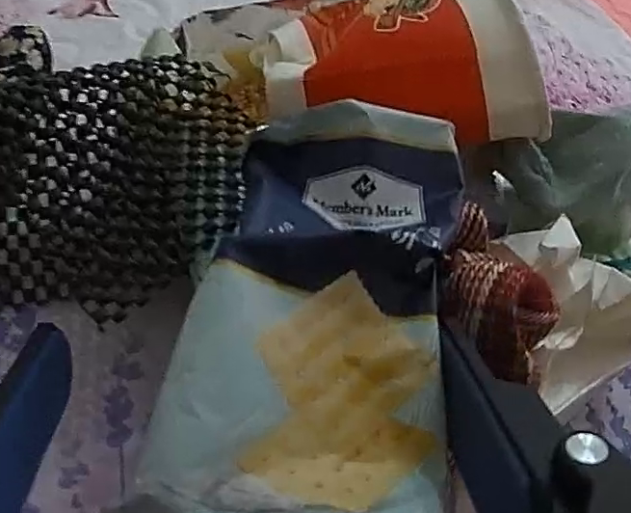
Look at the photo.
Estimate how far from the lens the point at (249, 287) is. Give it in cm.
Answer: 10.7
The point at (219, 108) vs the point at (156, 467): is the first one nearer the camera?
Answer: no
Now find how far the point at (156, 467) is from the point at (219, 108). Give it in cm.
Answer: 12.4
